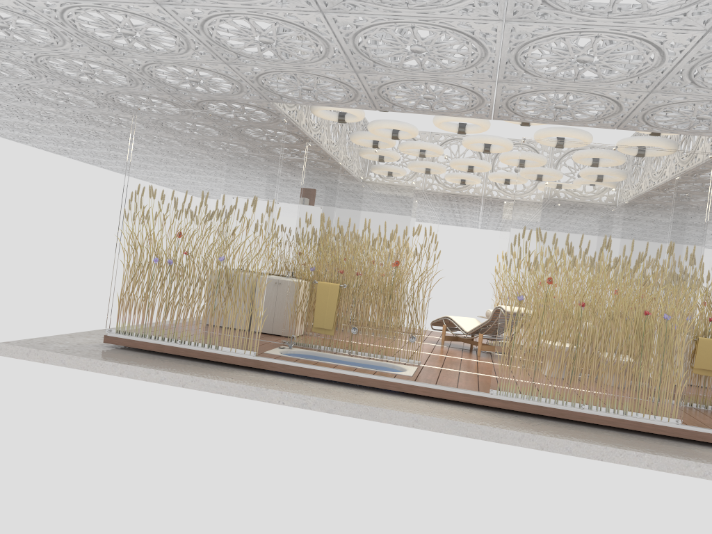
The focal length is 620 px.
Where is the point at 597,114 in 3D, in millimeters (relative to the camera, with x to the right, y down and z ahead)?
(2254, -1424, 5752)

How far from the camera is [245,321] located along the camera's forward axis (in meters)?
6.69

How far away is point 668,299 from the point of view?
590 centimetres

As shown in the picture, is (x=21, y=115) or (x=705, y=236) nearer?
(x=705, y=236)

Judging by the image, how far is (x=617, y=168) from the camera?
19.7 ft

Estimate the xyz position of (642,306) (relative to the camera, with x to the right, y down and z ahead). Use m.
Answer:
(2.76, 0.39, 5.95)

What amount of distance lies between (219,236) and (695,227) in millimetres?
4819

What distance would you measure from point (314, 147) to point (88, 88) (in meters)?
2.76

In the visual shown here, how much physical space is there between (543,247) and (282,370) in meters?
3.00

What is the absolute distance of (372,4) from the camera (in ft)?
13.0

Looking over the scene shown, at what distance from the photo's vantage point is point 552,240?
6114mm

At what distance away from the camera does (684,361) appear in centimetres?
587

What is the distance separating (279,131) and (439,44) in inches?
103

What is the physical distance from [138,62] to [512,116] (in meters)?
3.71

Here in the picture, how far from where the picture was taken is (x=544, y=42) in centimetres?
422

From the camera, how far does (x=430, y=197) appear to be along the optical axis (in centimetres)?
760

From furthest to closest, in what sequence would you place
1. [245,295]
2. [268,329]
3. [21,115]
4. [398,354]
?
[21,115] > [268,329] > [398,354] > [245,295]

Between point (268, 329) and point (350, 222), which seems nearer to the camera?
point (350, 222)

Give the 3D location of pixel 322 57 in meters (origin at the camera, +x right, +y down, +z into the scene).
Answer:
(-0.28, -1.74, 5.11)

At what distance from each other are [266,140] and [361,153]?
1497 millimetres

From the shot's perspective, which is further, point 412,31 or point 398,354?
point 398,354

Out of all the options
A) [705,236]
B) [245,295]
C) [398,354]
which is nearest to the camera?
[705,236]

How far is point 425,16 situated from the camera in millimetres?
4038
